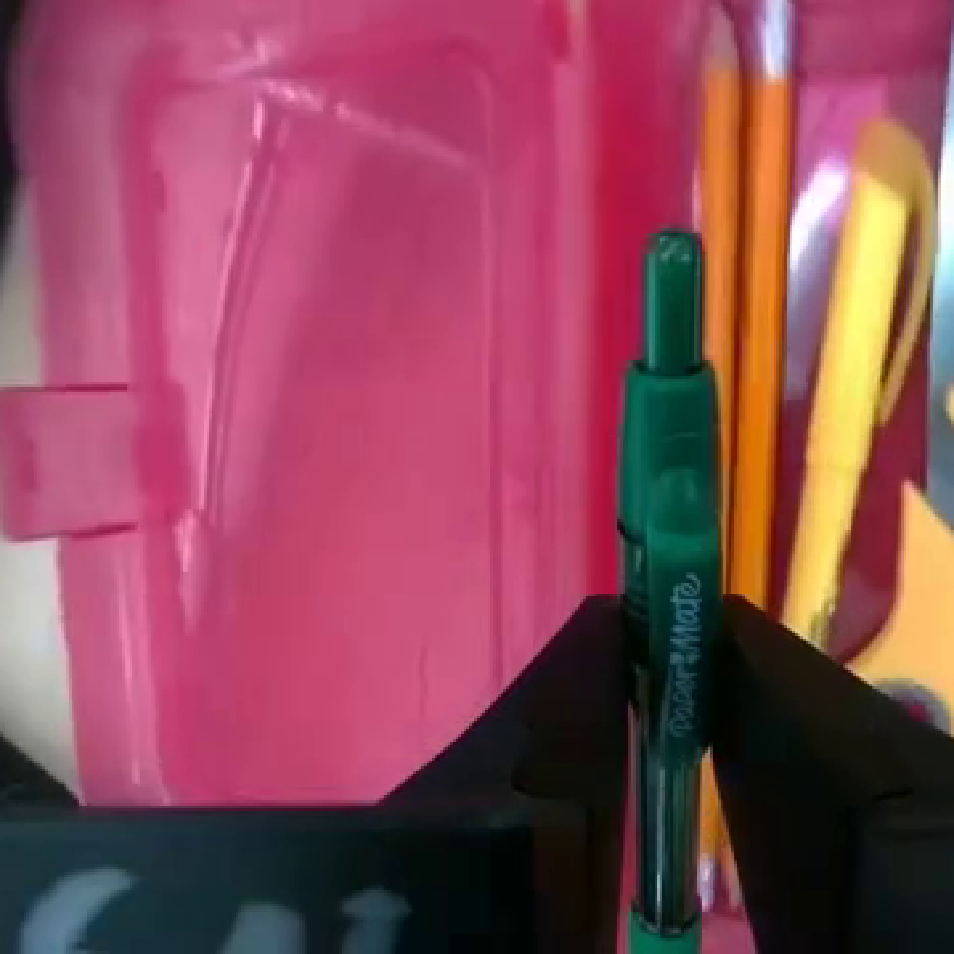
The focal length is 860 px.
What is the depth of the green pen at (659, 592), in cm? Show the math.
True size ≈ 1.0 cm
Endpoints: (624, 592), (722, 592)
Size in pixels = 722 - 624 = 98 px
Distance from the camera = focal length · true size / size in pixels = 860 · 1.0 / 98 = 8.8 cm
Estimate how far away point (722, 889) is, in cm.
18.1
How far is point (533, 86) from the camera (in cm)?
17.2
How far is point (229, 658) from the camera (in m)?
0.23
